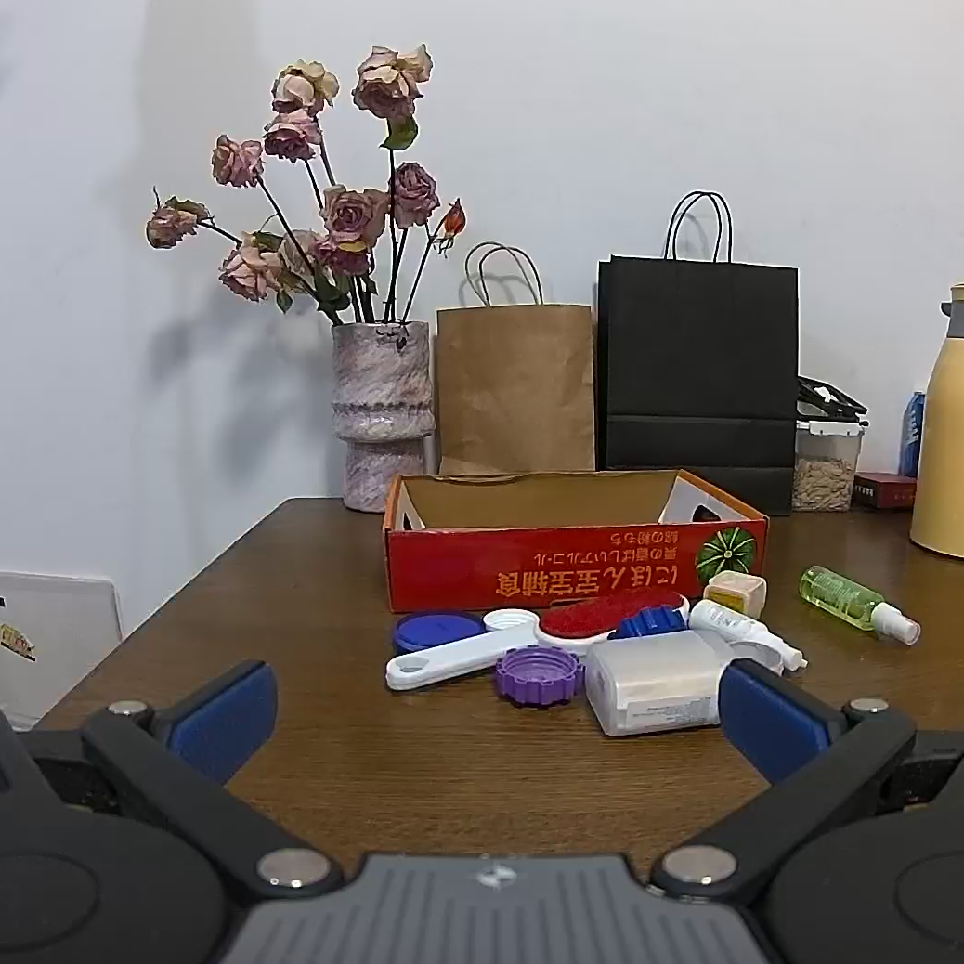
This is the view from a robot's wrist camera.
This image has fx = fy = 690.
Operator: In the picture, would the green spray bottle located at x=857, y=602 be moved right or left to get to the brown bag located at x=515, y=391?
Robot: Left.
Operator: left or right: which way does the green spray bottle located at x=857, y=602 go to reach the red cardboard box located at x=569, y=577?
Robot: Left.
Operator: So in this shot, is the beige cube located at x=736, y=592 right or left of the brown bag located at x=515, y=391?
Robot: Right.
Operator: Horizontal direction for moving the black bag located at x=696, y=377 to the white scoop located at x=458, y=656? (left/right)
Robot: Left.
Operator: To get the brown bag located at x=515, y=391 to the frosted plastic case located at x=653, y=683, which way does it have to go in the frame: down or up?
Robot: Down.
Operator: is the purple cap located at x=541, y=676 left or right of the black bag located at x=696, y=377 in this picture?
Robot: Left.
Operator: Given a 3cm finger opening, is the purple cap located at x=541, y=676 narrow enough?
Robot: No.
